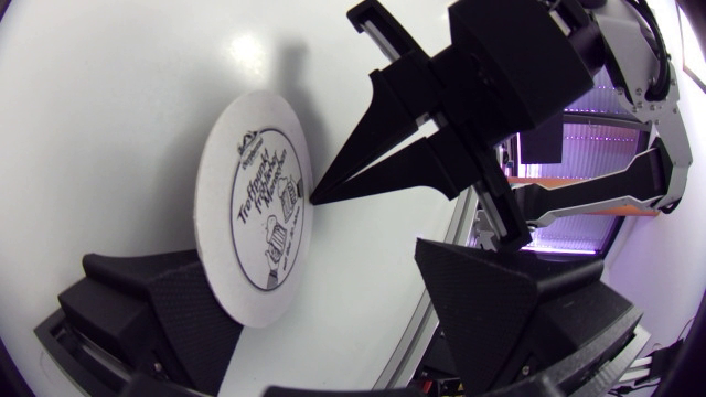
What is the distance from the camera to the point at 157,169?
0.086 m

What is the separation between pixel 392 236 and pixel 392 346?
0.155 metres

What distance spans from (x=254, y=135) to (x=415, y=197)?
22.2cm

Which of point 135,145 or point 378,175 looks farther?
point 378,175

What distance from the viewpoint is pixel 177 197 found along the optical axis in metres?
0.094

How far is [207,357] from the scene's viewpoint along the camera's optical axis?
0.183 feet

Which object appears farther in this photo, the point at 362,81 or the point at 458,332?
the point at 362,81

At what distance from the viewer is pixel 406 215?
0.260 meters

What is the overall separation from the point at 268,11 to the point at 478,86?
4.91 inches

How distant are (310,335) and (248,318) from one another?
9.8cm

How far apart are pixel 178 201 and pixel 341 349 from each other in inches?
7.09

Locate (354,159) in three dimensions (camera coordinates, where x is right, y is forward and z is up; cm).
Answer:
(0.7, 12.5, 1.0)

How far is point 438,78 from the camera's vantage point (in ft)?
0.338

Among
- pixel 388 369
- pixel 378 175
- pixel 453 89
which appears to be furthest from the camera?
pixel 388 369

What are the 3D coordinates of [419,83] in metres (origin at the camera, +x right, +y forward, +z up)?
(0.037, 0.107, 0.045)

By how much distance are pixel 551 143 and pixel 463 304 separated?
240.6 cm

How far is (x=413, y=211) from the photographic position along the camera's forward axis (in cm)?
27.2

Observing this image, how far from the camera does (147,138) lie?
0.269ft

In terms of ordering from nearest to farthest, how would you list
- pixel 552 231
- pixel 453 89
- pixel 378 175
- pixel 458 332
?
pixel 458 332, pixel 453 89, pixel 378 175, pixel 552 231

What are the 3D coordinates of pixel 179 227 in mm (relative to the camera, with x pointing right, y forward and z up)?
(-73, 94, -22)

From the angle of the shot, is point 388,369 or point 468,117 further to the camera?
point 388,369

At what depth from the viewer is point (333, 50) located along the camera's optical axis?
16.8 cm

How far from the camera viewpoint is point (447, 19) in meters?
0.436
